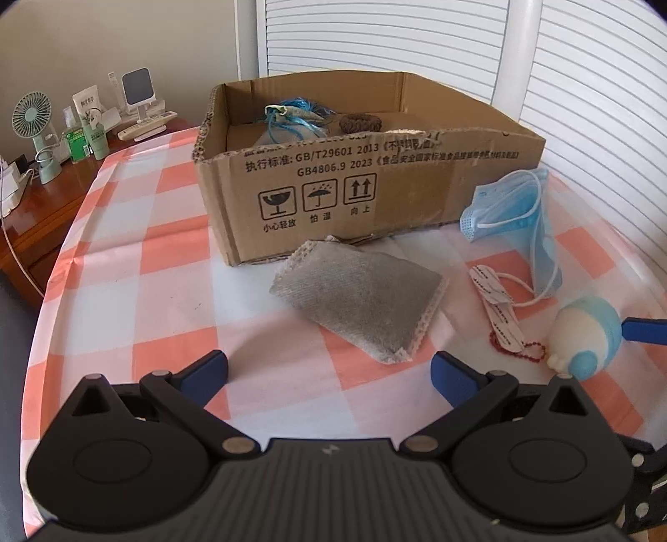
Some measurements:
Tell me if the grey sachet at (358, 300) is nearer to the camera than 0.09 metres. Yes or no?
no
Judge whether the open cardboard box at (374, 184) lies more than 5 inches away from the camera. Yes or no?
yes
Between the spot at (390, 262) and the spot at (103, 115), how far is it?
808 millimetres
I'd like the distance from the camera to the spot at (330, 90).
341 millimetres
